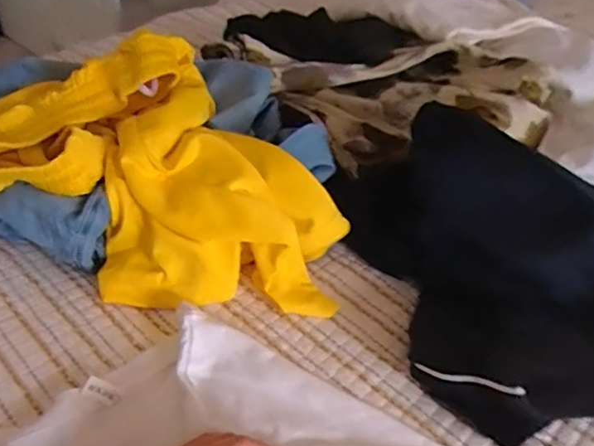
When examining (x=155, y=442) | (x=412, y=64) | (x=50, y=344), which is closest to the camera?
(x=155, y=442)

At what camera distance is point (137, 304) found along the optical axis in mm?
489

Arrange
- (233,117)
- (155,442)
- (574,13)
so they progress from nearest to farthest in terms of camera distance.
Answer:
(155,442) → (233,117) → (574,13)

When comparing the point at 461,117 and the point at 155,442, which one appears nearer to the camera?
the point at 155,442

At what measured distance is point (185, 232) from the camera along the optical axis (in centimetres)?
47.8

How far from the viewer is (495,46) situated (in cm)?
82.4

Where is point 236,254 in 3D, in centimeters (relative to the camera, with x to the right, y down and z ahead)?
(-5.3, 2.7, 49.1)

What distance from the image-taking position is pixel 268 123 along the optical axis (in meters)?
0.664

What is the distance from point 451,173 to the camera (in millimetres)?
528

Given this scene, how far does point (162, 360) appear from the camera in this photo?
1.437 feet

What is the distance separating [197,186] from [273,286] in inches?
4.29

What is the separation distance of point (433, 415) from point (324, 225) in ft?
0.603

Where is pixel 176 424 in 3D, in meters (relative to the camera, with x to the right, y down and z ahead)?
(-0.085, 0.141, 0.391)

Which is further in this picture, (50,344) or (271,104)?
(271,104)

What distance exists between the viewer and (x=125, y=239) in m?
0.509

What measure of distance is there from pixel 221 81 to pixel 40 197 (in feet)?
0.925

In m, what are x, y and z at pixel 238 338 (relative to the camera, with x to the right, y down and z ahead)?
(-0.048, 0.093, 0.452)

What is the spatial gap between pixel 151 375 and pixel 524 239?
12.49 inches

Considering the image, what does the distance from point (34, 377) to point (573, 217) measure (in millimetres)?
431

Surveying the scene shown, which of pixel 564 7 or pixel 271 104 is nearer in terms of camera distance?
pixel 271 104

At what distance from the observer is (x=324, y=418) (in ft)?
1.356

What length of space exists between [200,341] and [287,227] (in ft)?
0.421

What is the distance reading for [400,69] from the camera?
72.3cm
